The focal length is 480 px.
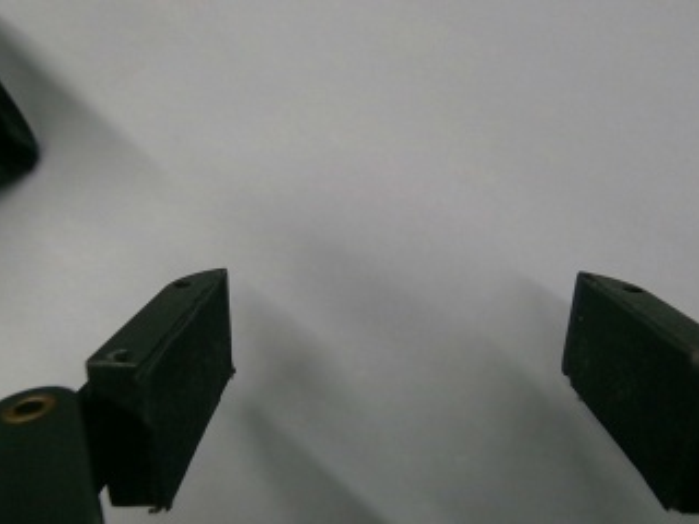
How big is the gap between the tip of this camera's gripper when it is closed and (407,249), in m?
0.020

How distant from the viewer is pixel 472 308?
12.0 cm

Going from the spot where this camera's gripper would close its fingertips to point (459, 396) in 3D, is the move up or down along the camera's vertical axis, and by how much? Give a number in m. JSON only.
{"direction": "down", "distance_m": 0.025}

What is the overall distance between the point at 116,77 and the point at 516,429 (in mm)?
167

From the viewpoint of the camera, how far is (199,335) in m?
0.078

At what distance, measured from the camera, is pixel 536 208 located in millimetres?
135

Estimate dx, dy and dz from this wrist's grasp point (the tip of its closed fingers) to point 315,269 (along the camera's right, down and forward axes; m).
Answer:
(-0.018, -0.004, 0.014)

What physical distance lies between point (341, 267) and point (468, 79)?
8.4 centimetres

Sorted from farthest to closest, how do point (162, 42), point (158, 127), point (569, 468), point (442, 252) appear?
point (162, 42)
point (158, 127)
point (442, 252)
point (569, 468)

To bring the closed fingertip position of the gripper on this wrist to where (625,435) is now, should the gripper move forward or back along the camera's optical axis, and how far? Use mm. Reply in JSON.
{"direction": "back", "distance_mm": 36}

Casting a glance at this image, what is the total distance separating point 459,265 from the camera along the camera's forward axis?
12.6cm

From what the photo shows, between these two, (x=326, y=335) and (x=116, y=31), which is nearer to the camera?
(x=326, y=335)

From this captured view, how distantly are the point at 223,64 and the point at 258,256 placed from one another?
0.081 meters

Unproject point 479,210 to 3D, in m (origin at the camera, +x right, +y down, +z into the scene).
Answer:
(0.037, -0.015, 0.135)

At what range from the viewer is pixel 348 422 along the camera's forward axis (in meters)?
0.107

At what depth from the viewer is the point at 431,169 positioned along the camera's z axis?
0.467ft

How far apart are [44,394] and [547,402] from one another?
9.8 cm

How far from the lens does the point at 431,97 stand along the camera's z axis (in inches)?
6.20

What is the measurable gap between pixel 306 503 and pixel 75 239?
3.71 inches

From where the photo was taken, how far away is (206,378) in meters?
0.080

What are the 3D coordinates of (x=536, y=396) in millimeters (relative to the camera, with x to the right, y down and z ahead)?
(43, 31, 109)

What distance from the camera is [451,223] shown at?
0.436 feet

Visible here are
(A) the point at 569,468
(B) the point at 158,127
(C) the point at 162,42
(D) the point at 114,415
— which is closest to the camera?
(D) the point at 114,415

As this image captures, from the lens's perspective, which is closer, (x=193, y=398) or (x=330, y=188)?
(x=193, y=398)

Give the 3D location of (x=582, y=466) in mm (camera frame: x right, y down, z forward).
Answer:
(50, 44, 102)

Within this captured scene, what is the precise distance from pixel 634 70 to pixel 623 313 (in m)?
0.126

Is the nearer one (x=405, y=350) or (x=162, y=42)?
(x=405, y=350)
